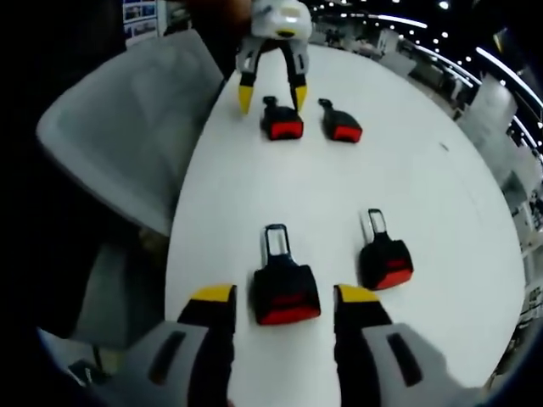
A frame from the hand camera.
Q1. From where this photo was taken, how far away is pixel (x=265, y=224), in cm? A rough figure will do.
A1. 18 centimeters

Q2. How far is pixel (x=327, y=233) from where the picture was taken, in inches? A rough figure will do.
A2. 7 inches

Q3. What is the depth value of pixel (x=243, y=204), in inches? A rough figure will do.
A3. 7 inches

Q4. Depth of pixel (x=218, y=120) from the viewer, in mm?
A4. 269 millimeters

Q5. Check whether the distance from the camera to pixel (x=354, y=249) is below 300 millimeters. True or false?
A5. True

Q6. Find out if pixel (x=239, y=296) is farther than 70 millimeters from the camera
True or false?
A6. True

